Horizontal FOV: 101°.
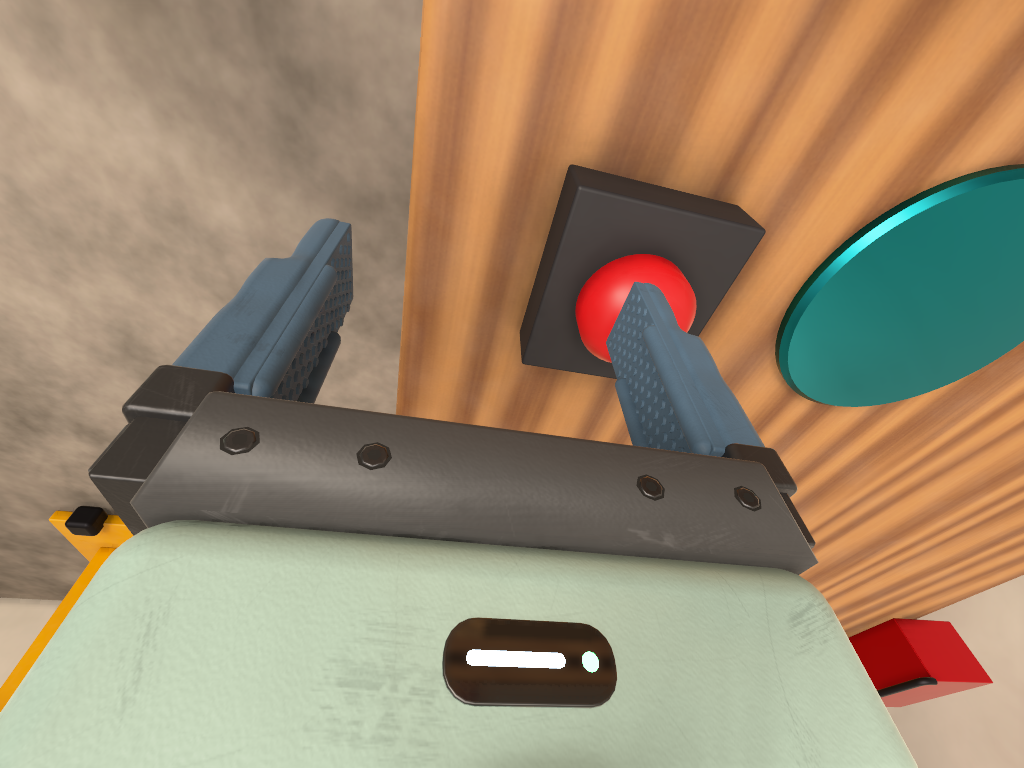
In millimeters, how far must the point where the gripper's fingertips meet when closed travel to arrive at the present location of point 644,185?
124

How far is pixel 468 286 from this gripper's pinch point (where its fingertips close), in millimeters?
122

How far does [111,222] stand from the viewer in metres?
1.019

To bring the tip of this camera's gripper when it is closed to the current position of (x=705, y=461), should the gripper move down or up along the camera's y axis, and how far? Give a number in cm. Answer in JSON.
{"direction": "down", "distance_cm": 4.7}

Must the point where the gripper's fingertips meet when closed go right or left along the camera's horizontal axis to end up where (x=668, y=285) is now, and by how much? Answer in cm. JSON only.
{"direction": "right", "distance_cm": 8.3}

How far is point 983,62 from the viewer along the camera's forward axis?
19.5 cm

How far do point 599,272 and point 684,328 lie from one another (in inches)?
2.06

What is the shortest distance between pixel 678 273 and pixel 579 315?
2.08 inches

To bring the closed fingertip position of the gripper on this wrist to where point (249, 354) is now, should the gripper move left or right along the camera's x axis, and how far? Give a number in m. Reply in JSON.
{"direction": "left", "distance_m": 0.045}

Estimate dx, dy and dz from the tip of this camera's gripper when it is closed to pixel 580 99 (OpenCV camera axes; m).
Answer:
(0.039, -0.101, 0.051)

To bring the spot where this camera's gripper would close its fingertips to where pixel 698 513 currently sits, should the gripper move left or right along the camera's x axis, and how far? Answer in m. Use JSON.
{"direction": "right", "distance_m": 0.036}

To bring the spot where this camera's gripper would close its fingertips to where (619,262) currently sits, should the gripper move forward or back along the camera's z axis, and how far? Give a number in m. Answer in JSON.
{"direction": "forward", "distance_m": 0.066}

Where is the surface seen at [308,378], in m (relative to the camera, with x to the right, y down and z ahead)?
(-0.054, -0.001, 0.111)

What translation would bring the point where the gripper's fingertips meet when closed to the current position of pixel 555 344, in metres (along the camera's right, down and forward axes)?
(0.033, 0.010, 0.106)

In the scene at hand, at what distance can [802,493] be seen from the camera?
44.2 cm

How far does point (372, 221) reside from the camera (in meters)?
1.035

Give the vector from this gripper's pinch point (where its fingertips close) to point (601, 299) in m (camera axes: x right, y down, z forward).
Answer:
(0.052, -0.009, 0.063)

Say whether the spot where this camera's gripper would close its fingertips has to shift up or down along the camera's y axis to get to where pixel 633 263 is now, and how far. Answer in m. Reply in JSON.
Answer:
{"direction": "up", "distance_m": 0.027}

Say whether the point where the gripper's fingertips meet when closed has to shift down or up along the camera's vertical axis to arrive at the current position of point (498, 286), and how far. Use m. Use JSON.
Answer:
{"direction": "up", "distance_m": 0.028}

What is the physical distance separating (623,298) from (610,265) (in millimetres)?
22
